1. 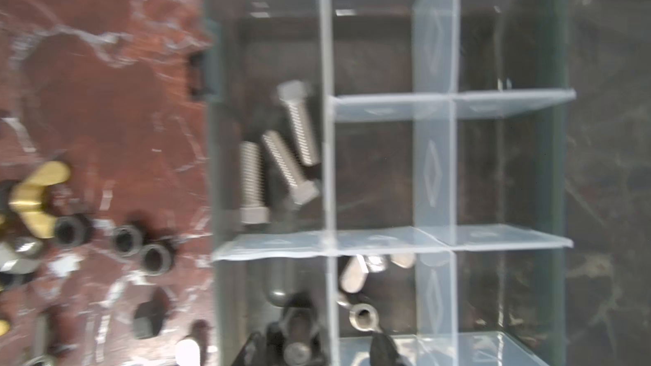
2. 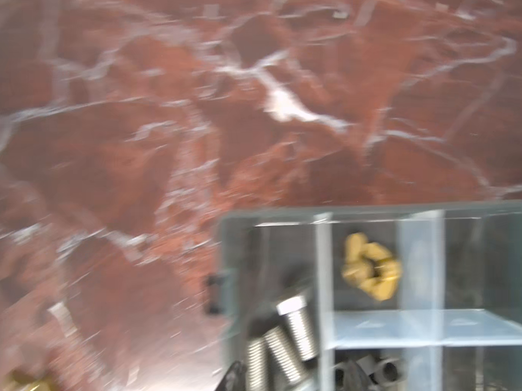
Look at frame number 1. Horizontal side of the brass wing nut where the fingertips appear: right
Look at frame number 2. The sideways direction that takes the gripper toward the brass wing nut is right.
